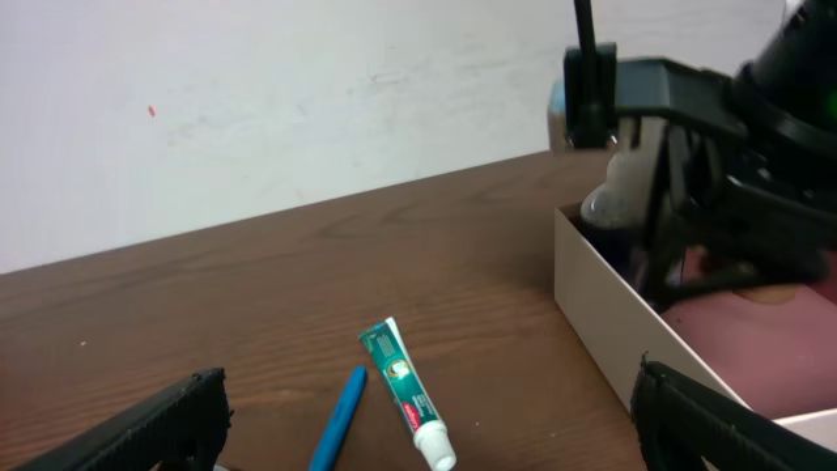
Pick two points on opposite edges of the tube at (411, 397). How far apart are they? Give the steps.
Actual size ≈ 2.0 cm
Opposite edges: (398, 404), (426, 390)
Apparent size = √((426 - 398)² + (404 - 390)²) = 31 px
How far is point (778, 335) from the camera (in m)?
0.29
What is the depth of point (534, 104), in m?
0.61
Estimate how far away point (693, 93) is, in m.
0.18
